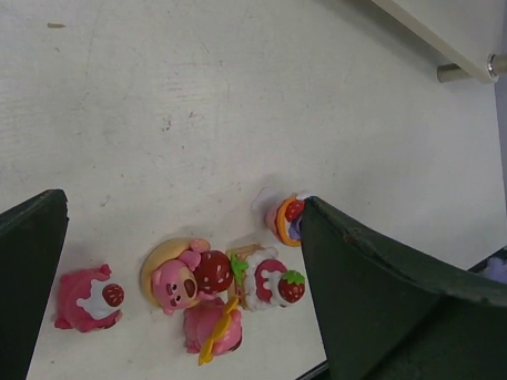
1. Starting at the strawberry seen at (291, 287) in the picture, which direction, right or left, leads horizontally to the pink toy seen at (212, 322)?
left
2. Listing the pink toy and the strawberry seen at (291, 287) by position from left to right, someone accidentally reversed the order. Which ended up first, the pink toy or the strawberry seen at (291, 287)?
the strawberry
